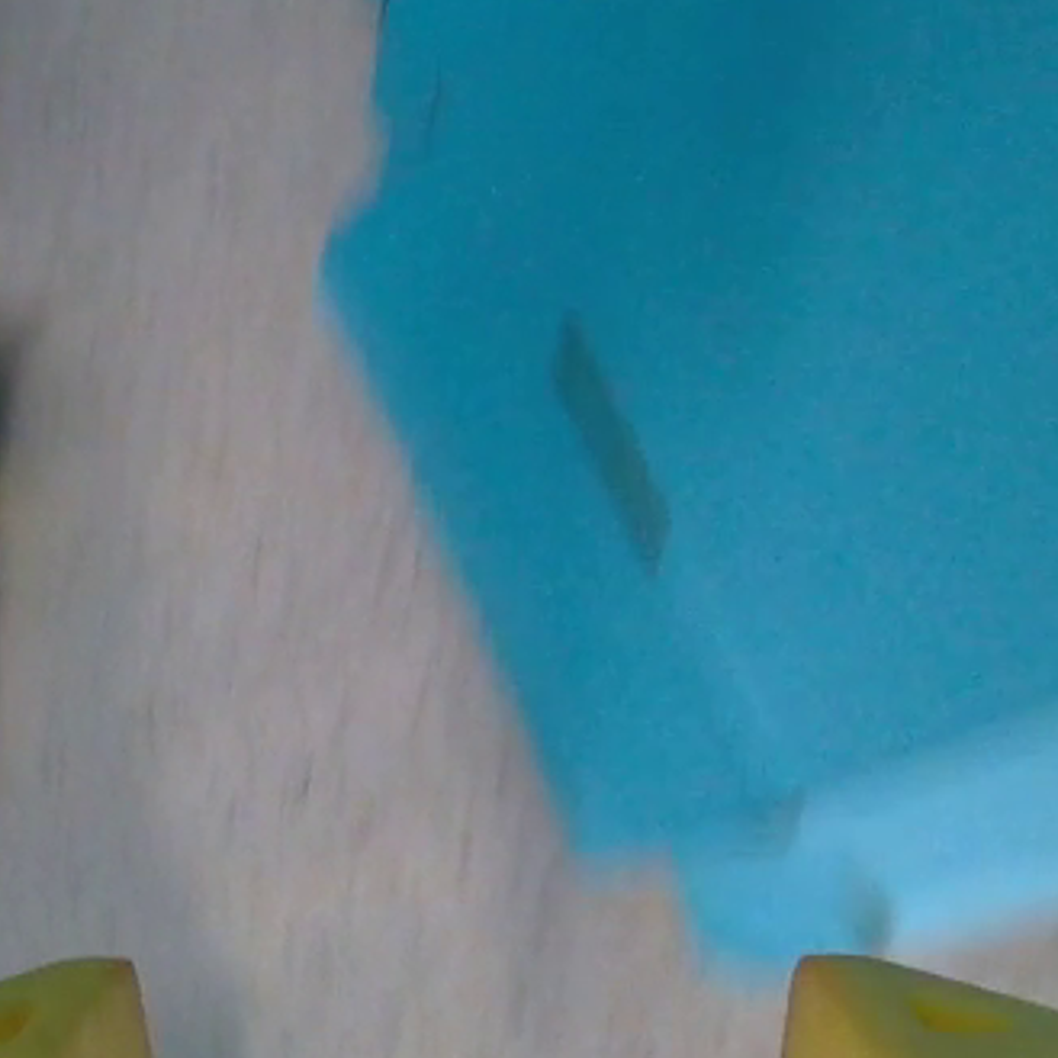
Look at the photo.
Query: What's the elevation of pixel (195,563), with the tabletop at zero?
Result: 0.0 cm.
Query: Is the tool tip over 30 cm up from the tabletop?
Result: Nope.
